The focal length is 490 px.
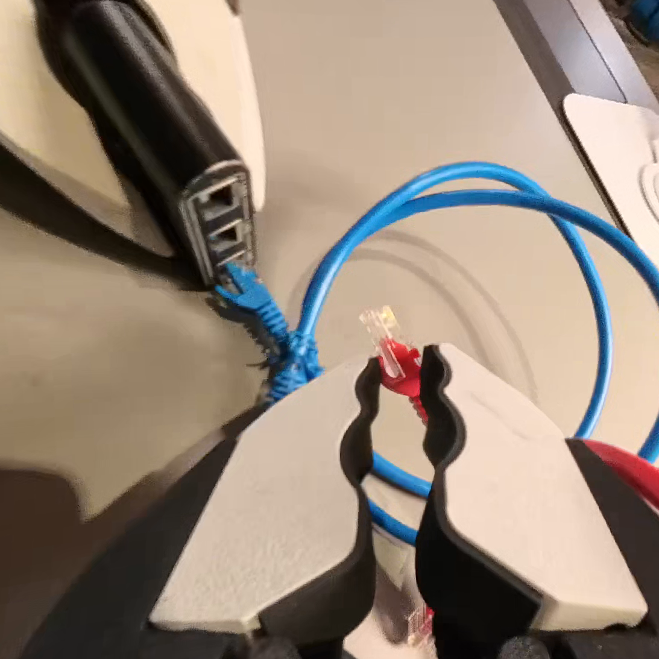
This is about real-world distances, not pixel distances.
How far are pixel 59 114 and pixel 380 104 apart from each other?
190mm

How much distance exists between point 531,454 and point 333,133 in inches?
8.98

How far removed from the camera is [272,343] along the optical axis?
201 mm

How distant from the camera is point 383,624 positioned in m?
0.162

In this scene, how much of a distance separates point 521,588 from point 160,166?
13.0 cm

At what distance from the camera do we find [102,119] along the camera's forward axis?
0.163m

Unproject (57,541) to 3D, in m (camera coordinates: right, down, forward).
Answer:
(-0.077, 0.063, 0.148)

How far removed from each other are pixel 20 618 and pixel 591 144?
1.426 feet

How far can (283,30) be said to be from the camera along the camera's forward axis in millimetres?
296

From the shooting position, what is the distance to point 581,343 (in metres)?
0.270

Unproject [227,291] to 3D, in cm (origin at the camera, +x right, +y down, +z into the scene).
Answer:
(-3.6, -1.2, 19.4)

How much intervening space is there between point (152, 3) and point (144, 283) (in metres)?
0.085

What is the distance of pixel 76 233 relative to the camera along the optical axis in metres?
0.197

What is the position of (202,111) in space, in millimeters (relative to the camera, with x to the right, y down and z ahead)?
(-31, -55, 142)

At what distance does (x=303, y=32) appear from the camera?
0.301 metres

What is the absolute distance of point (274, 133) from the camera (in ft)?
0.841

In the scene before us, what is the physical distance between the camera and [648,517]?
67 millimetres
